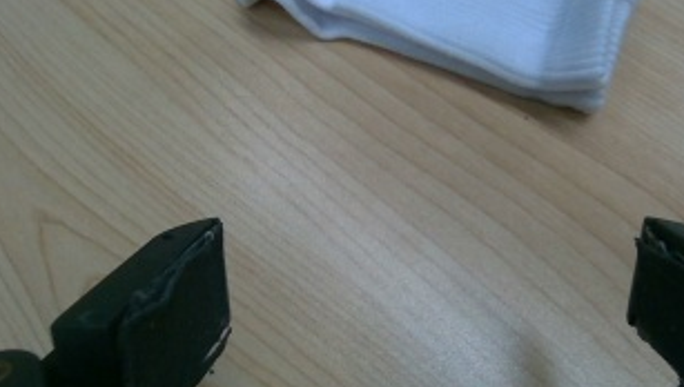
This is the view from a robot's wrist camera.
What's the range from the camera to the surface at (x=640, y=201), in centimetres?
Depth: 14.5 centimetres.
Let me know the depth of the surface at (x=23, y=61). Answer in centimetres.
Estimated at 19.5 centimetres.
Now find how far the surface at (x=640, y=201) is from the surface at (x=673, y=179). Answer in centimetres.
Around 1.6 centimetres, point to point.
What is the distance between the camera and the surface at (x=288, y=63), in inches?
The camera is 7.3 inches from the surface at (x=288, y=63).
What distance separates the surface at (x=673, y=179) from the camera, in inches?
The surface at (x=673, y=179) sits about 5.8 inches away.
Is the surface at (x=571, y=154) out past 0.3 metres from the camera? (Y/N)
N
